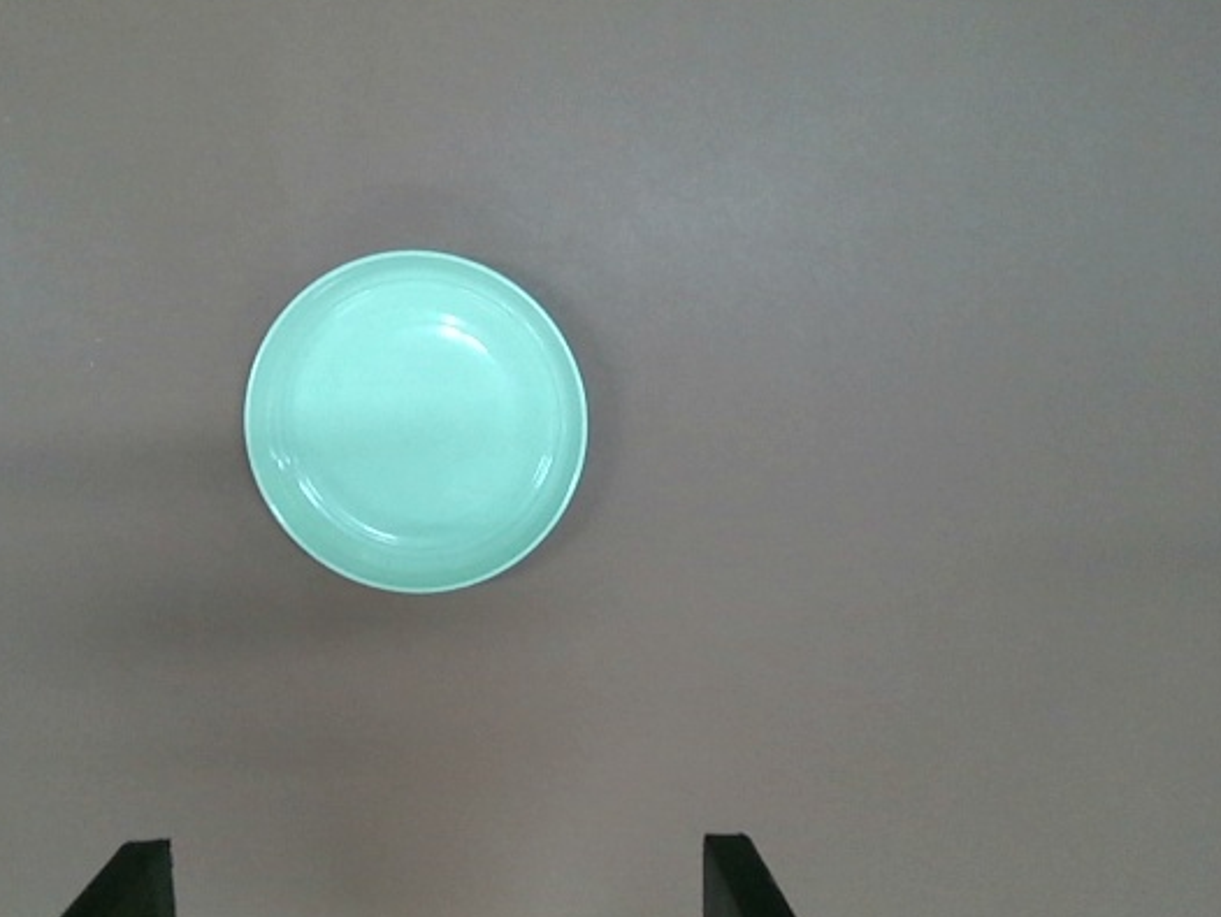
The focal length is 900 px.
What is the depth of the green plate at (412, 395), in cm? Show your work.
Real size ≈ 19.7 cm
Edge pixels: (244, 421), (586, 421)
Apparent size = 586 - 244 = 342 px
Depth = focal length × real size / apparent size = 900 × 19.7 / 342 = 51.8 cm
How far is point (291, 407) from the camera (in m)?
0.534
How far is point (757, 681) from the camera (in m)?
0.576
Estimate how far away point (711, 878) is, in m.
0.150
